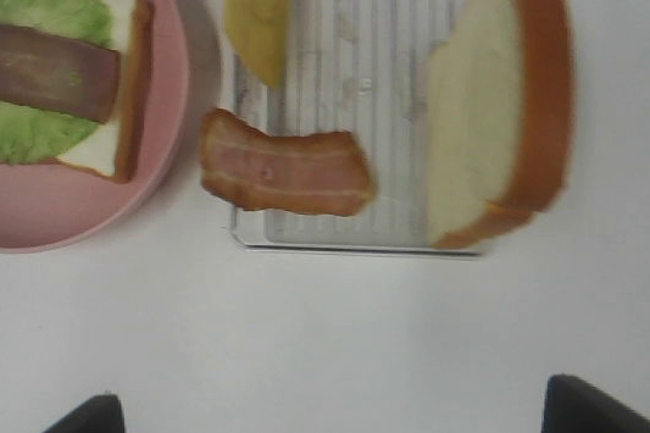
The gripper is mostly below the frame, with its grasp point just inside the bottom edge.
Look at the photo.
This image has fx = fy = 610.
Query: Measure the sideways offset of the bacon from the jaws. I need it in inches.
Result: left: 0.6 in
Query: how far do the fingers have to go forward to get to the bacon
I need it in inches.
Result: 9.5 in
